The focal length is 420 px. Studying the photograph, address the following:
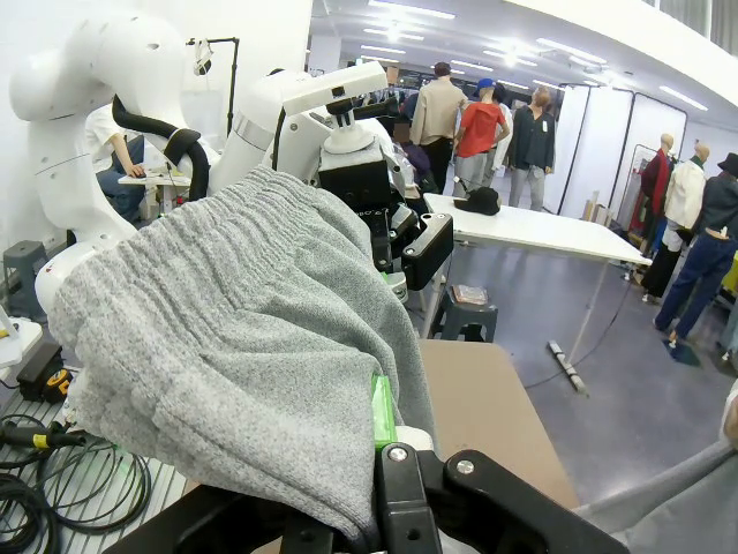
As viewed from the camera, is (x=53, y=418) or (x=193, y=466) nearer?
(x=193, y=466)

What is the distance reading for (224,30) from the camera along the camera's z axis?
3043 millimetres

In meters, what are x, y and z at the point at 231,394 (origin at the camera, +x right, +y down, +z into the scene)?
(-0.031, 0.024, 0.089)

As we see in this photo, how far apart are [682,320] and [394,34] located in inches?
200.70

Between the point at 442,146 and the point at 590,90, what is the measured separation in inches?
111.38

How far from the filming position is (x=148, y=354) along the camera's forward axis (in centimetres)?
8.4

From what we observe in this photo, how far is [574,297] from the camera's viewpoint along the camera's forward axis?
10.979 ft

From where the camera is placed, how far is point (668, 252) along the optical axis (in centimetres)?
315.8

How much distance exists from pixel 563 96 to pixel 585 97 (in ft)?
1.494

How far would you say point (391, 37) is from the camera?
5.237 m

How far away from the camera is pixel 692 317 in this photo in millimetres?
2573

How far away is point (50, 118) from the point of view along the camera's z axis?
0.495 m

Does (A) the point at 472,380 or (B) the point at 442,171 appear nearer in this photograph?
(A) the point at 472,380

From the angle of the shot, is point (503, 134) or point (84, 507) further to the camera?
point (503, 134)

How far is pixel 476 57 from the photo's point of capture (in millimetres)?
5249

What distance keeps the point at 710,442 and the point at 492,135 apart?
315.0 cm

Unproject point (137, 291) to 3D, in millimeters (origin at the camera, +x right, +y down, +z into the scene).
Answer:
(-57, 1, 93)
